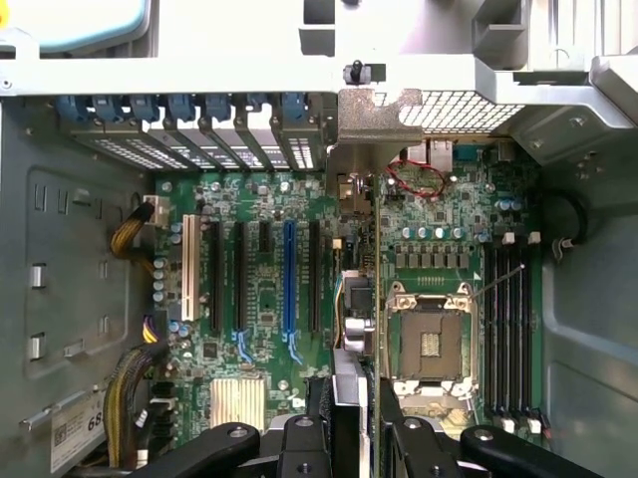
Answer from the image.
Between pixel (133, 380) and the board @ (264, 299), the one that comes first in depth is pixel (133, 380).
Seen from the camera, pixel (634, 284) lies at a depth of 0.22 m.
As the crow flies, the board @ (264, 299) to pixel (589, 270) is 0.24 m.
Measured from the camera, pixel (277, 19) is 0.35 m away.
Pixel (277, 19) and pixel (133, 380) sit about 0.32 m from each other.
The Euclidean distance from pixel (463, 338) to pixel (264, 157) measures 0.21 m.
